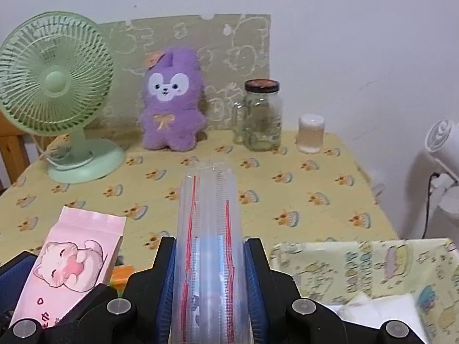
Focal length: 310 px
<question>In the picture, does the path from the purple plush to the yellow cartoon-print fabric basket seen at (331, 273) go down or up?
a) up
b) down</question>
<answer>b</answer>
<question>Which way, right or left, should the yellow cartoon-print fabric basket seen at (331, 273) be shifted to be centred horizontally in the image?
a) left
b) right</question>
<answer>a</answer>
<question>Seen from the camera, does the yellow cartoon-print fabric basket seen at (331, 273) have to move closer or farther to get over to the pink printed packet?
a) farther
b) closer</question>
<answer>b</answer>
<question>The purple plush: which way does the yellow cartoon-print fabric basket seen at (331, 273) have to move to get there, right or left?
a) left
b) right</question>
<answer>a</answer>
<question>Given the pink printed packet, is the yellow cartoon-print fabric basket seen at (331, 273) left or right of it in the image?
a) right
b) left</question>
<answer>a</answer>
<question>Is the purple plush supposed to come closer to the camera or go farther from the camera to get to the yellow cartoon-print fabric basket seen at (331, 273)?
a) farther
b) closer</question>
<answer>b</answer>
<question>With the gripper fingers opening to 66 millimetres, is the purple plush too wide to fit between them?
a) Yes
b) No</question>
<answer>a</answer>
